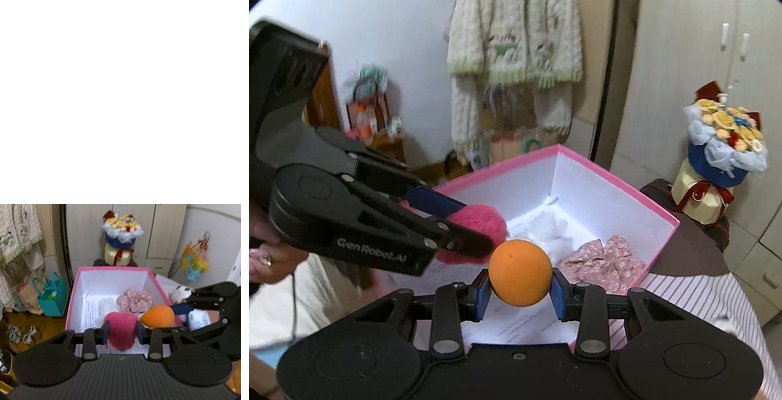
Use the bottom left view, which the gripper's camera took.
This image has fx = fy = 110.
how much behind the open pink cardboard box near column 72, row 300 is the surface at column 194, row 324
(Unit: centimetres) Digits only.
=> 6.7
Depth to the surface at column 157, row 318, please. (Unit: centimetres) Digits only.
=> 14.0
Hey, which is nearer the camera, the surface at column 103, row 346 or the surface at column 108, row 257?
=> surface at column 103, row 346
What's the distance from my viewpoint to the surface at column 159, row 286, in centimetres? Digits only.
=> 26.7
Going by depth from the camera, is the surface at column 50, row 316 the nearer one relative to the surface at column 143, row 351?
=> no
Give the 3D distance separating the surface at column 157, row 318 and the surface at column 194, row 324. (Unit: centimetres) Digits only.
=> 21.7
